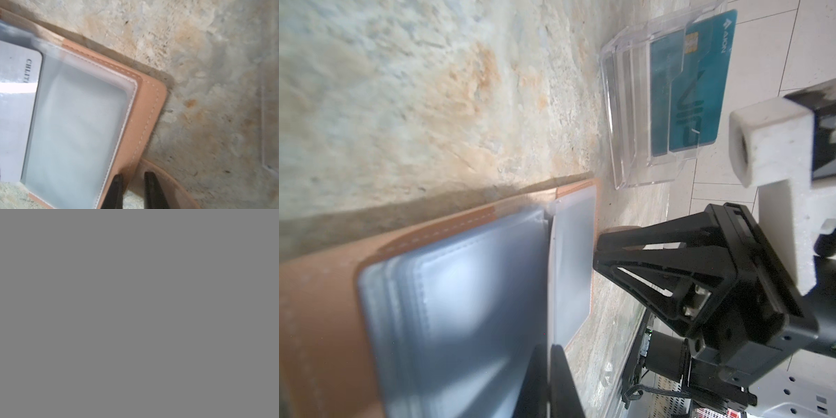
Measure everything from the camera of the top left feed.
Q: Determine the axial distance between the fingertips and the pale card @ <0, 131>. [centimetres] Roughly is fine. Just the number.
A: 2
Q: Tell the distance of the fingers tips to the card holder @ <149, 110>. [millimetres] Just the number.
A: 38
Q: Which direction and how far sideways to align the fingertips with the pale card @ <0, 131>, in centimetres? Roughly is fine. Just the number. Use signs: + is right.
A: -8
